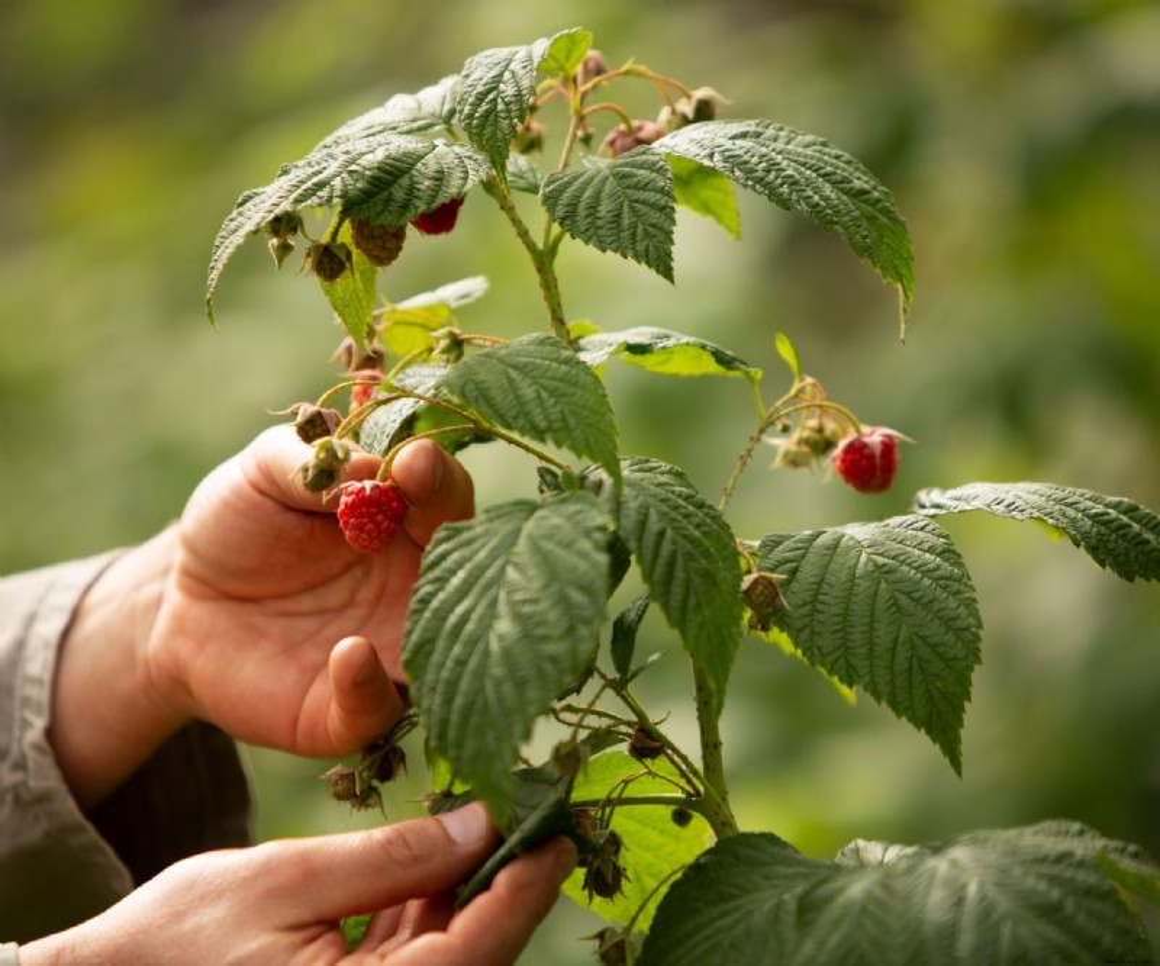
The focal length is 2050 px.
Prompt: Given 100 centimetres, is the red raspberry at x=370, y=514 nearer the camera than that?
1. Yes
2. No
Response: 1. Yes

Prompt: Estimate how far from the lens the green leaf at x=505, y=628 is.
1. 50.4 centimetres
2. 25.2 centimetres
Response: 1. 50.4 centimetres

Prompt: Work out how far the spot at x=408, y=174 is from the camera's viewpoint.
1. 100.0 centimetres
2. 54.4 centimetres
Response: 2. 54.4 centimetres

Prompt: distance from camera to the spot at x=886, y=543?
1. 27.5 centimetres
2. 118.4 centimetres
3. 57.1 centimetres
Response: 3. 57.1 centimetres

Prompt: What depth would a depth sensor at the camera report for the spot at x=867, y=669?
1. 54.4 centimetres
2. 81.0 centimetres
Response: 1. 54.4 centimetres

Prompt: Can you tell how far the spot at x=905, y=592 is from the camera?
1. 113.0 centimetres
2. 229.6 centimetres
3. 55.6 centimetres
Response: 3. 55.6 centimetres

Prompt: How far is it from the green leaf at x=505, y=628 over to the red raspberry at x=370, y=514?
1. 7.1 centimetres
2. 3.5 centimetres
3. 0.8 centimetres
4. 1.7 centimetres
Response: 1. 7.1 centimetres

